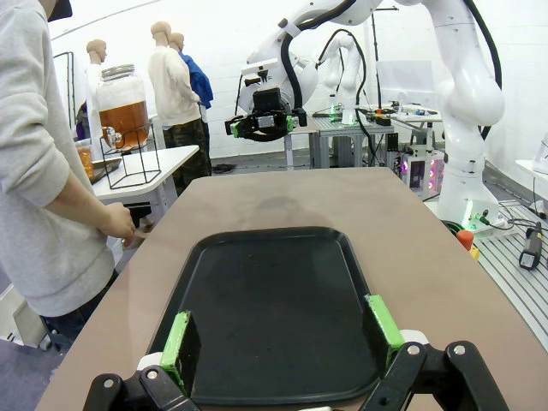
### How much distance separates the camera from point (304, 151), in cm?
410.2 centimetres

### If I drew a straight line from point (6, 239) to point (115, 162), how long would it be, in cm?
84.1 centimetres

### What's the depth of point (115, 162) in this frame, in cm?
118.6 centimetres

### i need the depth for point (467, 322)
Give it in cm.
31.7 centimetres

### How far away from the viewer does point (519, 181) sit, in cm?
241.4 centimetres

